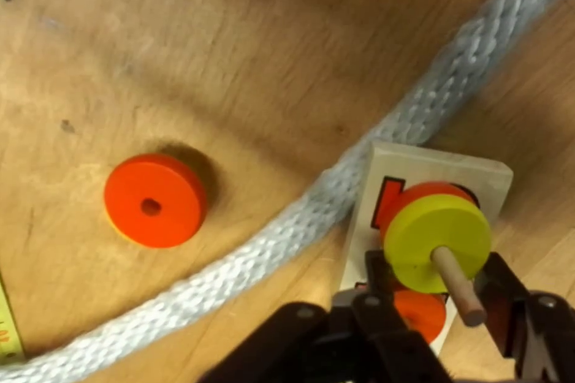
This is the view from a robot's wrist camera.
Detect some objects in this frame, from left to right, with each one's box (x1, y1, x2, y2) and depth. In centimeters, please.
red wooden disc: [104, 154, 207, 248], 16.9 cm
red wooden disc: [379, 181, 474, 242], 15.8 cm
red wooden disc: [394, 290, 446, 344], 17.4 cm

